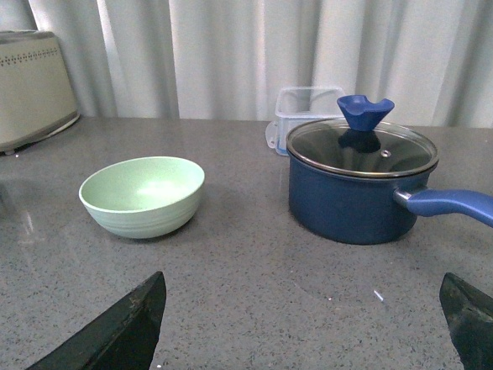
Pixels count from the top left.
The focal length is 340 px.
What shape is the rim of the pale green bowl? Round, seen as an oval
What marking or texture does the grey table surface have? Fine speckles
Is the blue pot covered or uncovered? The blue pot is covered with a lid.
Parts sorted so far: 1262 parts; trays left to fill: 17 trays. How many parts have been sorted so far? 1262 parts
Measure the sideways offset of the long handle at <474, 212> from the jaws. right: 15.5 centimetres
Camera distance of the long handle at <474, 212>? about 26.5 centimetres
